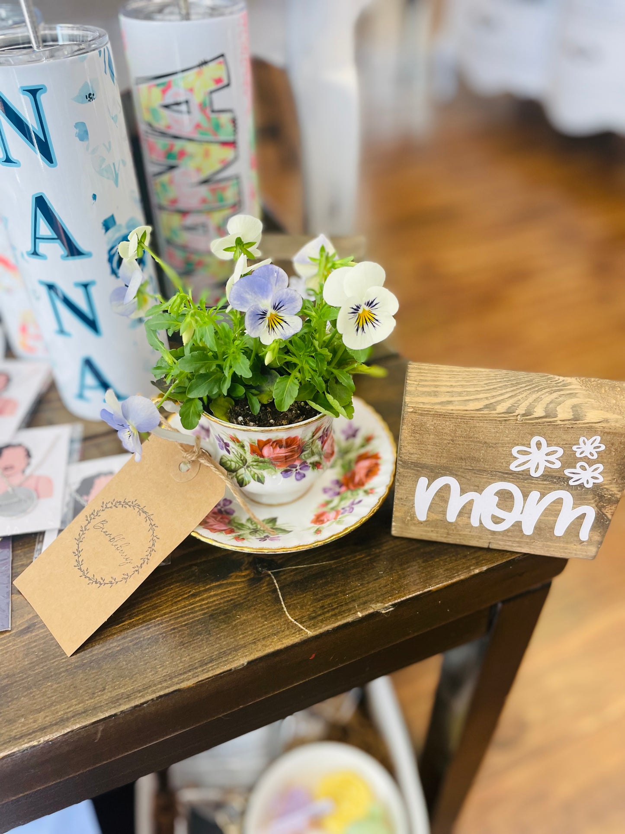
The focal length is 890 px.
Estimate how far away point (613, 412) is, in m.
0.369
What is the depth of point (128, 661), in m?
0.379
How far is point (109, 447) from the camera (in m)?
0.485
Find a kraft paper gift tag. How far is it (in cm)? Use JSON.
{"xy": [117, 542], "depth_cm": 39.7}
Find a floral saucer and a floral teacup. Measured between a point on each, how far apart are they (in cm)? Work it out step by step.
Floral saucer: pixel (322, 499), depth ≈ 43.5 cm
Floral teacup: pixel (270, 455), depth ≈ 39.6 cm
Offset across the image ≈ 3.3 cm
Depth offset = 43.5 - 39.6 = 3.9 cm
Total distance = √(offset across the image² + depth offset²) = √(3.3² + 3.9²) = 5.1 cm
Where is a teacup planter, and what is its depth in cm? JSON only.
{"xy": [267, 375], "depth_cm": 38.2}
